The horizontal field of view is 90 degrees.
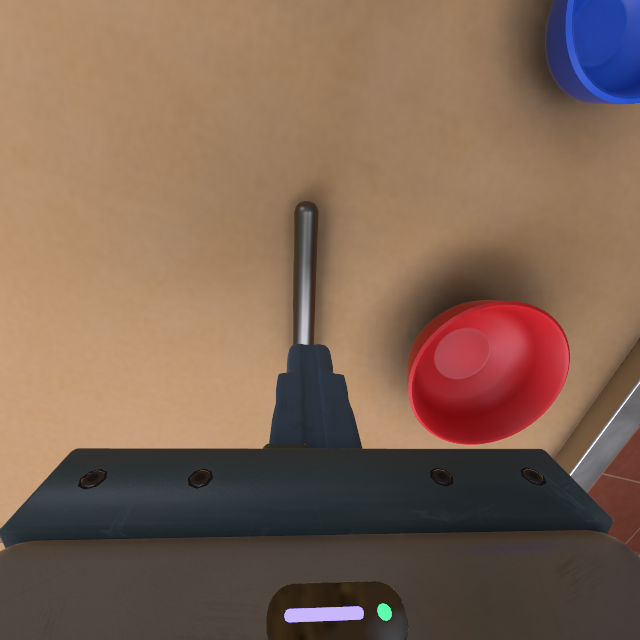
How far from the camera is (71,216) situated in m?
0.204

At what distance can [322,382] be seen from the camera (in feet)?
0.406

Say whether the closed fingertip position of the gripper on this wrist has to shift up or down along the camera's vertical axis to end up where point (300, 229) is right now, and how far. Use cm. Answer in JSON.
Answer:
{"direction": "up", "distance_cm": 7.9}

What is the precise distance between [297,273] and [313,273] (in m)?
0.011

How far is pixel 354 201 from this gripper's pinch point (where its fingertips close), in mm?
115

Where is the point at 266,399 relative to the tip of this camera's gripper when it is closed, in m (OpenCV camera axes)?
(-0.038, 0.044, 0.098)

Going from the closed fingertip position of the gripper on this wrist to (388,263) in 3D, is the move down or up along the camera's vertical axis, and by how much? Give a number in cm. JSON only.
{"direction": "up", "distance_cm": 6.2}

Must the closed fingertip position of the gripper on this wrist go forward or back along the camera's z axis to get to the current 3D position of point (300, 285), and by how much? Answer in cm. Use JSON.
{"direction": "forward", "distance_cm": 5.0}

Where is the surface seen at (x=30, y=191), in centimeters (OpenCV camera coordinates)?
(-18.0, -8.0, 19.7)

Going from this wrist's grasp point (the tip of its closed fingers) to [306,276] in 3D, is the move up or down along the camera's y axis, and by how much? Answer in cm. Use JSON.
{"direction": "up", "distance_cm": 5.0}

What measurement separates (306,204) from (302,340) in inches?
3.60

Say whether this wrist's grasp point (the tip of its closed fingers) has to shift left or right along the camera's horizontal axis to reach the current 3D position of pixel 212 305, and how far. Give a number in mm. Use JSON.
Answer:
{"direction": "left", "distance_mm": 72}

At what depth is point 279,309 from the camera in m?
0.234

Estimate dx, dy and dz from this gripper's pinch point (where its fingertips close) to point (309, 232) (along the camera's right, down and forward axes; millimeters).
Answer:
(-1, -77, 39)

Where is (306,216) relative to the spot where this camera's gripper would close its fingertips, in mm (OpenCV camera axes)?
(-3, -86, 35)

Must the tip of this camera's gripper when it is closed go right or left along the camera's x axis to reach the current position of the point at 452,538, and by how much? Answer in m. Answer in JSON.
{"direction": "right", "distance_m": 0.029}

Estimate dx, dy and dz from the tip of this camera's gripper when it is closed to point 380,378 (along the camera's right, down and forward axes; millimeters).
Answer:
(56, 27, 98)

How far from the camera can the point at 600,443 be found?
0.895 ft

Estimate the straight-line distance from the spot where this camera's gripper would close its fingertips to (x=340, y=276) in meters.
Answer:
0.087

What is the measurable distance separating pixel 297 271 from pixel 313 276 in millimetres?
11
